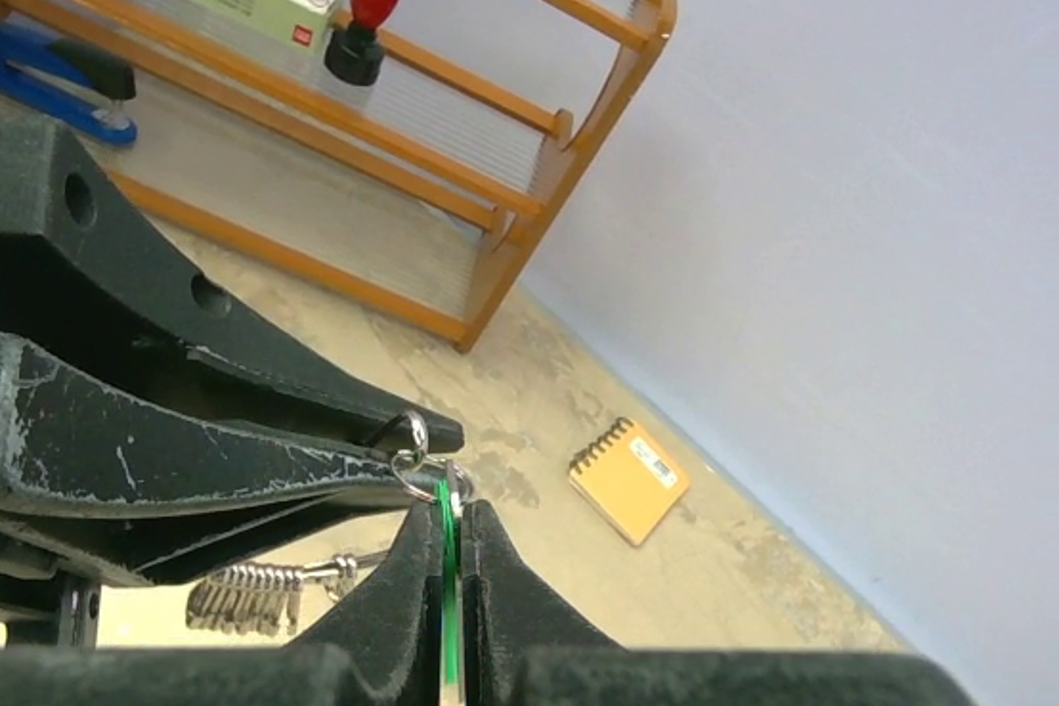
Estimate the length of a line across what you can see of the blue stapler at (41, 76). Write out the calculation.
Real span: about 6.1 cm
Edge pixels: (29, 104), (60, 38)
Span in the image = sqrt((60 - 29)^2 + (104 - 38)^2) = 73 px
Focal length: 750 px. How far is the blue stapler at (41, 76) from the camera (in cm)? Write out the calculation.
Distance = focal length * real span / span in the image = 750 * 6.1 / 73 = 62.7 cm
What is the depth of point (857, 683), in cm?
3.3
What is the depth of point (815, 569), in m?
0.688
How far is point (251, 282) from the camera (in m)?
0.605
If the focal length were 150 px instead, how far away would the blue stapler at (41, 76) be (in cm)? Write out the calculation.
Distance = focal length * real span / span in the image = 150 * 6.1 / 73 = 12.5 cm
